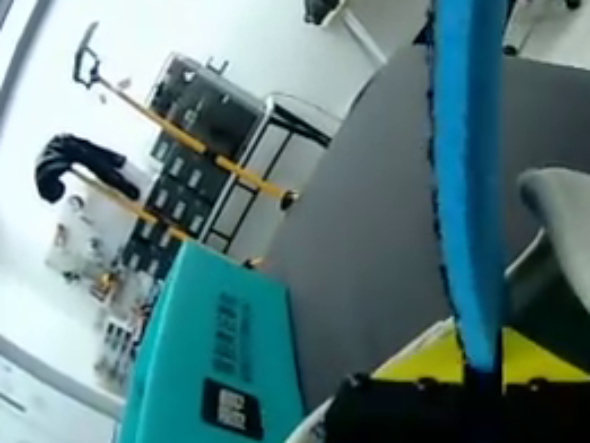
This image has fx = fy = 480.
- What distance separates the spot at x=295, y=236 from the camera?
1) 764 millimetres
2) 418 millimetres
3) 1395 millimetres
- 1)
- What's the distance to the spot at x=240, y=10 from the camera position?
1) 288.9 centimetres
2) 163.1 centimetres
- 1)
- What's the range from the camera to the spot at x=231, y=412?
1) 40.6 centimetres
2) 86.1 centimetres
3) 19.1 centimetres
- 1)
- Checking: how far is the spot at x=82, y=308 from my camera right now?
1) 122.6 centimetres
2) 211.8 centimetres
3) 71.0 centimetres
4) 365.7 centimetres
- 4)
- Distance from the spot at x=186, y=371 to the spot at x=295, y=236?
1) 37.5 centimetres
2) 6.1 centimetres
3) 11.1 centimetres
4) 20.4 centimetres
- 1)
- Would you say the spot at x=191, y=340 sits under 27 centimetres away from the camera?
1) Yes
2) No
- 2)
